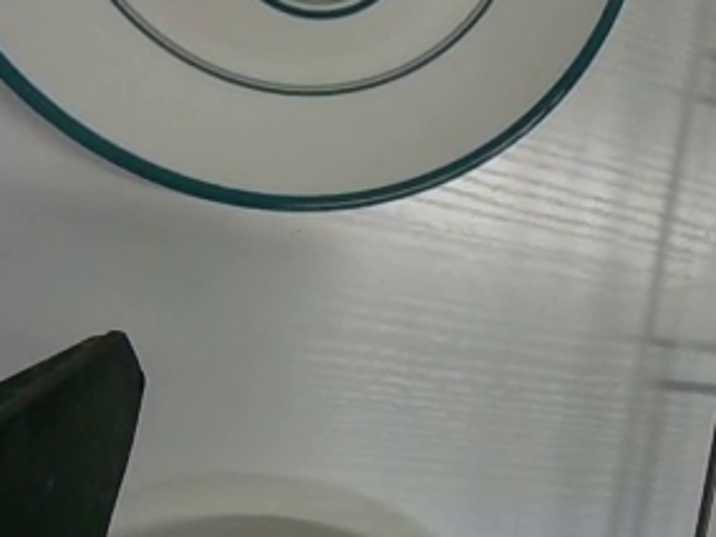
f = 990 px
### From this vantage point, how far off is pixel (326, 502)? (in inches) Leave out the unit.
11.7

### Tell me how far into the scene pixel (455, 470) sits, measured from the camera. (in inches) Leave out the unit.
12.0

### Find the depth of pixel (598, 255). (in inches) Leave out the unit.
12.1

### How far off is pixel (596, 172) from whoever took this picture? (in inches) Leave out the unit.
11.9

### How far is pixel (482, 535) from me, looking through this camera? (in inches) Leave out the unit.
12.2

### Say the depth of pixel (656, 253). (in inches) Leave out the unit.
12.2

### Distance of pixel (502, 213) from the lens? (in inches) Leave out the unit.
11.7

